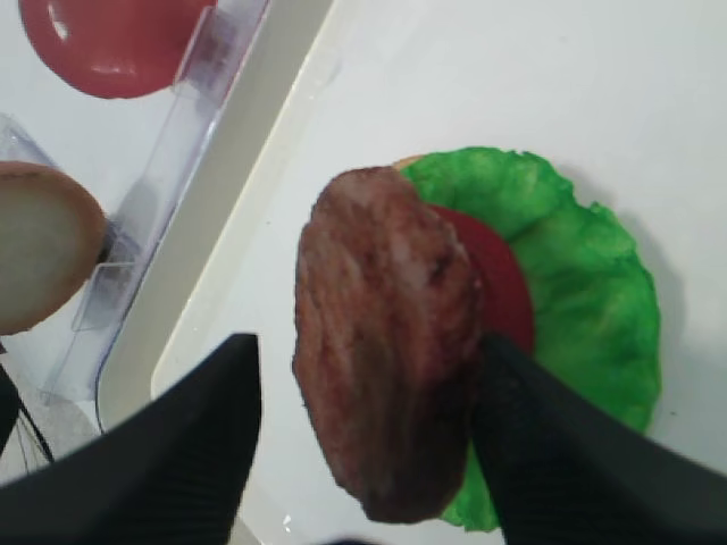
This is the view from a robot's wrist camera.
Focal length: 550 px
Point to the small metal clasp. can't see any small metal clasp
